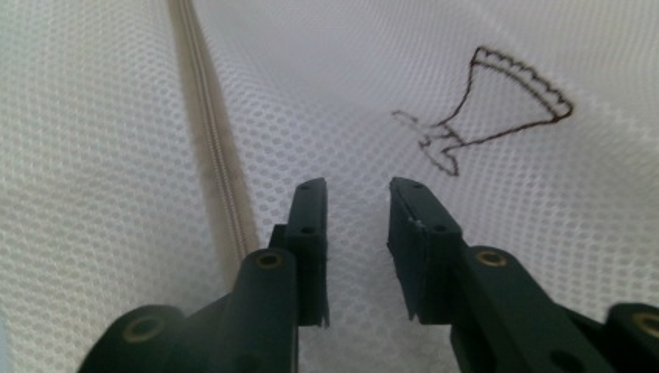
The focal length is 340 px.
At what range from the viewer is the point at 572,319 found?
63 millimetres

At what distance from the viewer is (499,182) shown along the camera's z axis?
0.149 m

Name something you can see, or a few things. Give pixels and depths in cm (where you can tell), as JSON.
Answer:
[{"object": "mesh", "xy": [100, 156]}, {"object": "zip", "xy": [216, 163], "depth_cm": 11.4}]

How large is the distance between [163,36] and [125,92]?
42 mm

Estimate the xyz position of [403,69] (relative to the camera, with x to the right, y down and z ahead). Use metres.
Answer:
(0.043, -0.067, 0.194)

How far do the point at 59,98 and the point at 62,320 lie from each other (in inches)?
3.16

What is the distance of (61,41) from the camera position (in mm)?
141

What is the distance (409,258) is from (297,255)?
0.092ft

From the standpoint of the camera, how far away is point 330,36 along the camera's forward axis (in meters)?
0.202

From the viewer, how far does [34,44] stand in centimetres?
13.9

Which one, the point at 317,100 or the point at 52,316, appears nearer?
the point at 52,316

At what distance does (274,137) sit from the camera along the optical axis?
0.124 m

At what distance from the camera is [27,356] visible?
89 mm

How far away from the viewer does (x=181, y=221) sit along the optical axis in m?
0.103

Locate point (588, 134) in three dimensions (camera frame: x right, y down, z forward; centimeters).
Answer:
(11.1, -2.2, 14.3)

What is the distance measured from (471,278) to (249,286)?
4.2cm

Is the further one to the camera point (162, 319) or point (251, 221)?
point (251, 221)

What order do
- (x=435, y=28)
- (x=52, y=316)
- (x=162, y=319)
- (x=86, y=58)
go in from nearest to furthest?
(x=162, y=319) → (x=52, y=316) → (x=86, y=58) → (x=435, y=28)
